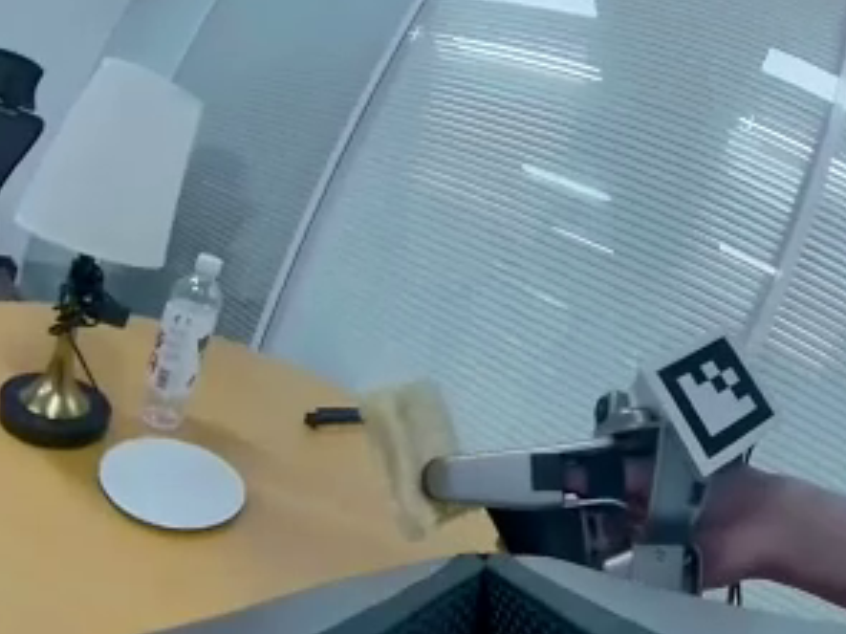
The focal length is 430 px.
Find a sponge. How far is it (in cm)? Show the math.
Location: (408, 420)
Edge pixels: (382, 470), (456, 445)
Size in pixels = sqrt((456 - 382)**2 + (470 - 445)**2) = 78 px
Real size ~ 4.3 cm
Depth = focal length * real size / size in pixels = 430 * 4.3 / 78 = 23.7 cm
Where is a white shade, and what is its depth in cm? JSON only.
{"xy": [104, 190], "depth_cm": 29.5}
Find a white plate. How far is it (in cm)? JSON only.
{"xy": [173, 486], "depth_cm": 39.2}
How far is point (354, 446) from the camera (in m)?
0.72
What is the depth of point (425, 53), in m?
1.06
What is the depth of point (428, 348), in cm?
100.4
